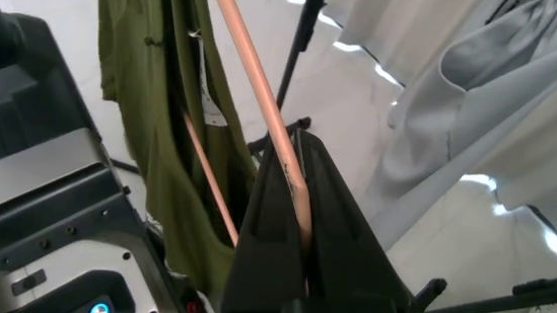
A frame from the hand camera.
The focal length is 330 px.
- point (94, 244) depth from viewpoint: 12.3 inches
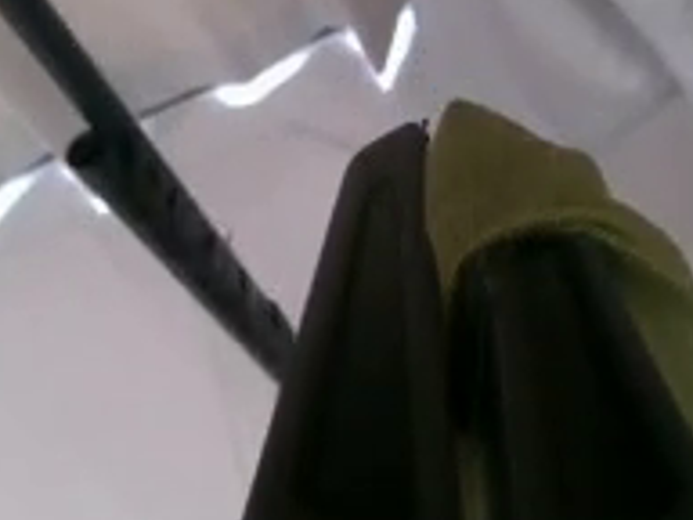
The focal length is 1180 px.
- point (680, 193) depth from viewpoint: 52.1 inches
